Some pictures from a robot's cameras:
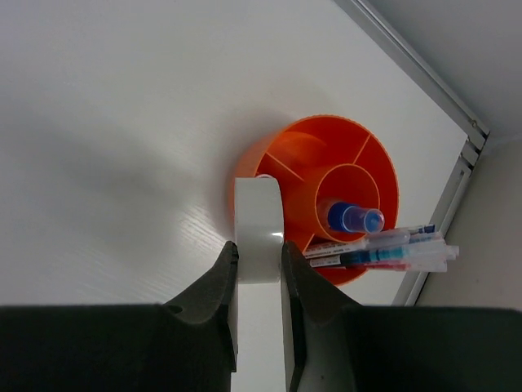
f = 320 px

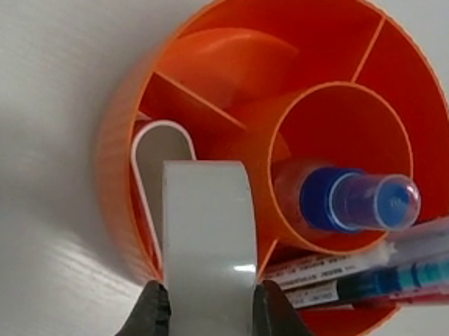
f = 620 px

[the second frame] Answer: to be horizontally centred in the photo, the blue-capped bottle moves left.
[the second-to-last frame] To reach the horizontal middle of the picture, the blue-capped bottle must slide left.
